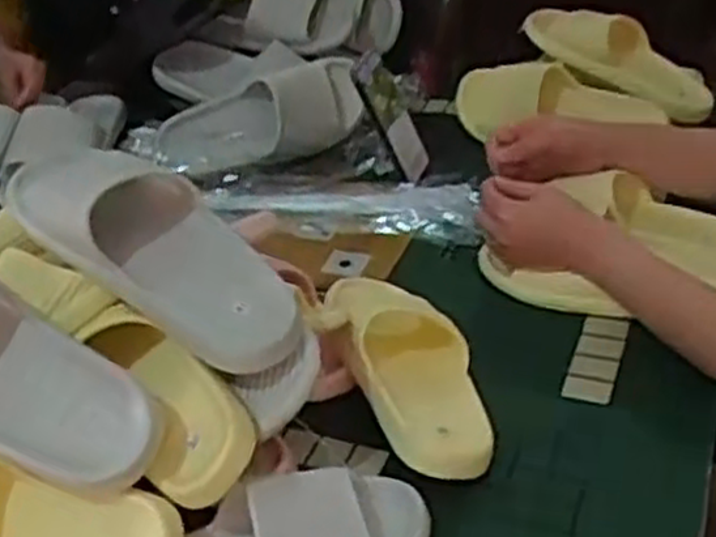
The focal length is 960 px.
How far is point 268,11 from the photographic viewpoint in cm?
134.5

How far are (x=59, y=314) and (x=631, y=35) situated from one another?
2.857 ft

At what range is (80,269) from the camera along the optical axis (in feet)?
2.44

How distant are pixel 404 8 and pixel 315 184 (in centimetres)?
35.2

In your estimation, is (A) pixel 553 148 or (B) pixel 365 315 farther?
(A) pixel 553 148

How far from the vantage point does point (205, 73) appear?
1303 millimetres

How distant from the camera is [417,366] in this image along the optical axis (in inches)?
32.49

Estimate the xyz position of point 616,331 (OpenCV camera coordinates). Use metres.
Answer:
(0.240, 0.058, 0.912)

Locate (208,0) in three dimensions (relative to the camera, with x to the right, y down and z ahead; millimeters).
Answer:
(-209, -375, 1333)

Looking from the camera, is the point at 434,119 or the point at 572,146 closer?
the point at 572,146

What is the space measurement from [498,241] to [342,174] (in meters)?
0.33

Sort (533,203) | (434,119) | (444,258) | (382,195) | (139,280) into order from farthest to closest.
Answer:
(434,119) > (382,195) > (444,258) > (533,203) > (139,280)

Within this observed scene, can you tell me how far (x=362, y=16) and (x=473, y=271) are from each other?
539mm

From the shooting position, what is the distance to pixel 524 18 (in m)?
1.37

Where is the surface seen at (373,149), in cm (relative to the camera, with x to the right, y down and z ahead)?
(1.9, -15.2, 122.7)

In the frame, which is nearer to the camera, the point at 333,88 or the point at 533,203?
the point at 533,203

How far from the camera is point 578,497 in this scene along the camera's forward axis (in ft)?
2.46

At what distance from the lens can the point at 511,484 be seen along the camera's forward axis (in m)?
0.75

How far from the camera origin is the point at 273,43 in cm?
127.6

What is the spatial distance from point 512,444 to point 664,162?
0.43 metres

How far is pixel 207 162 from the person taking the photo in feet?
3.91

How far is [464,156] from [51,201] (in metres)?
0.59

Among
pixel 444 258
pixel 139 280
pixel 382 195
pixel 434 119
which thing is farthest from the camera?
pixel 434 119
